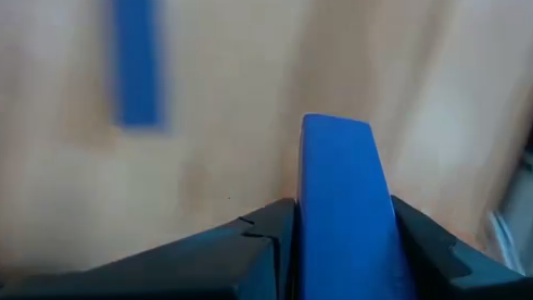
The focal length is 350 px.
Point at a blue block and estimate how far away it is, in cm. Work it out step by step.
Position in the image: (139, 92)
Endpoints: (112, 54), (160, 52)
Size in pixels = sqrt((160 - 112)^2 + (54 - 52)^2) = 48 px
Physical size: about 2.5 cm
Distance from the camera = focal length * physical size / size in pixels = 350 * 2.5 / 48 = 18.2 cm
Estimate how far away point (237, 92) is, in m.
0.222
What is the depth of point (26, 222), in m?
0.194
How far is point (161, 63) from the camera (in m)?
0.199
